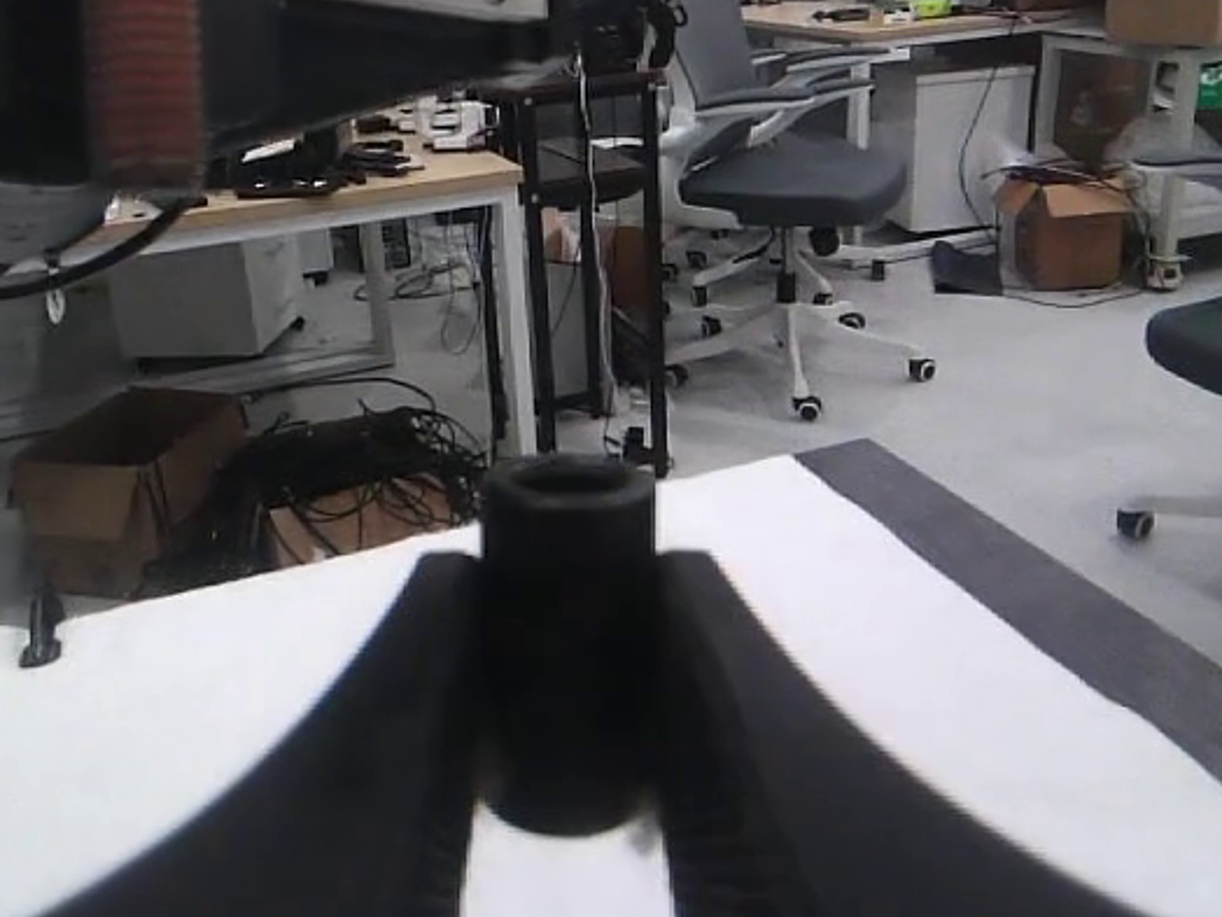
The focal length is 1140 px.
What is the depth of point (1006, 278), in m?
3.460
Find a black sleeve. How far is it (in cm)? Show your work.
Position in the image: (567, 631)
Edge pixels: (569, 453), (569, 836)
Apparent span = 836 - 453 = 383 px
True span ≈ 3.5 cm
Depth = focal length * true span / apparent span = 1140 * 3.5 / 383 = 10.4 cm
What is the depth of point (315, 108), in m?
0.183
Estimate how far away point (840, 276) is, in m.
3.641
